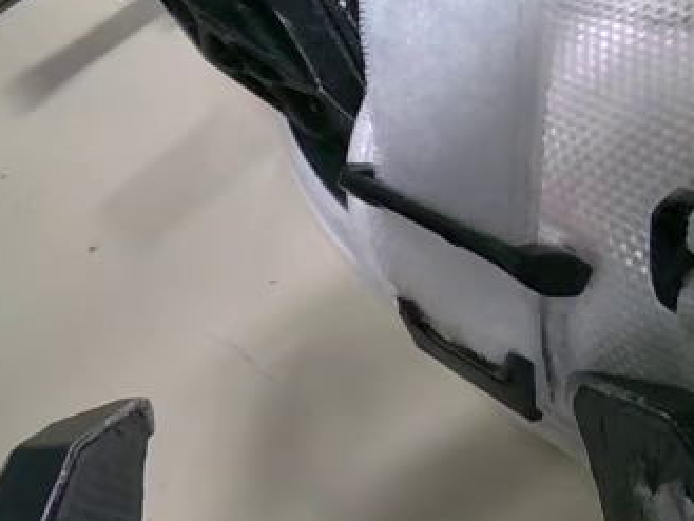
What is the depth value of the white strap at (458, 30)?
A. 2 centimeters
B. 9 centimeters
C. 4 centimeters
D. 1 centimeter
-> B
What's the camera depth reading for the spot at (235, 22)?
A. 9 centimeters
B. 13 centimeters
C. 25 centimeters
D. 18 centimeters
-> B
What's the depth of the spot at (95, 100) in this frame?
A. 11 centimeters
B. 19 centimeters
C. 7 centimeters
D. 4 centimeters
-> B
What distance is the spot at (374, 81) from the camera at?
A. 6 centimeters
B. 4 centimeters
C. 10 centimeters
-> C
